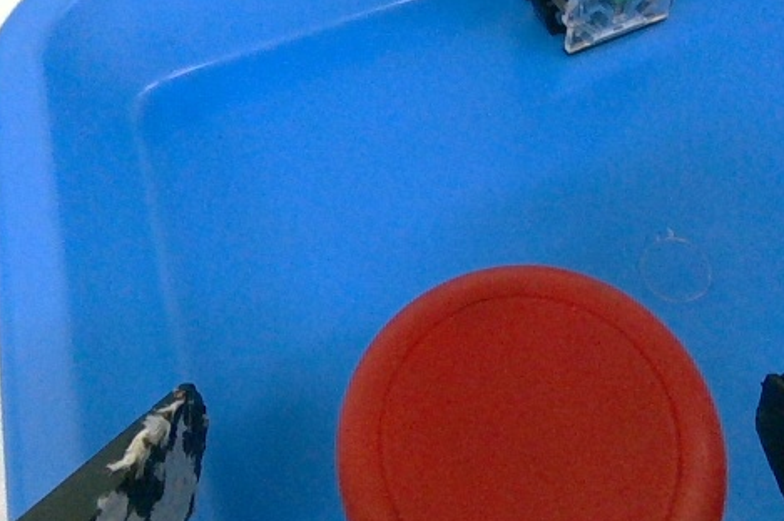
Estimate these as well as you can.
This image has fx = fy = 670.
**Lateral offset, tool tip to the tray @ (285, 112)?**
4.5 cm left

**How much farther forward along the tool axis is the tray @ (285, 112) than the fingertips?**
roughly 10.2 cm

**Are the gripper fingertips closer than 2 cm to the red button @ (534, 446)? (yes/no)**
no

